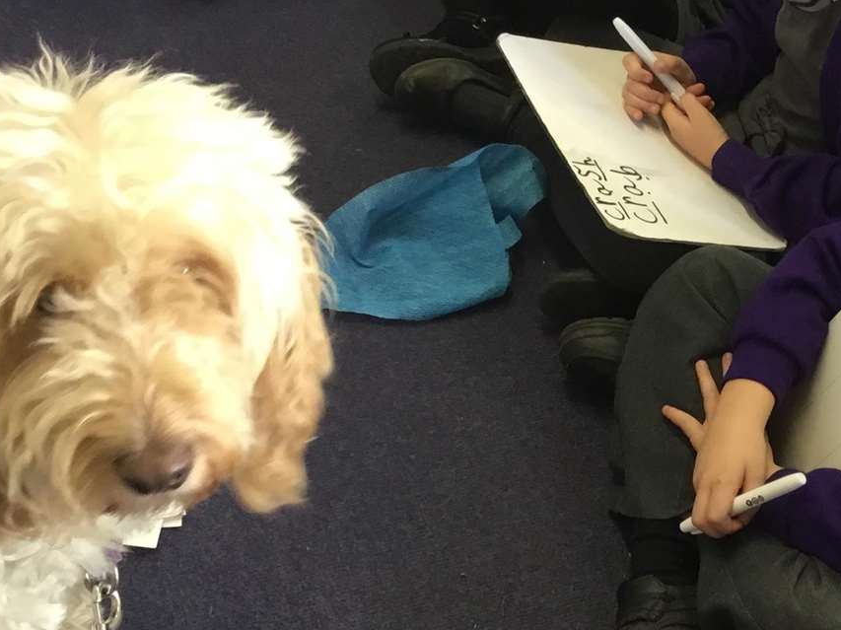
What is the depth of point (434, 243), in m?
1.79
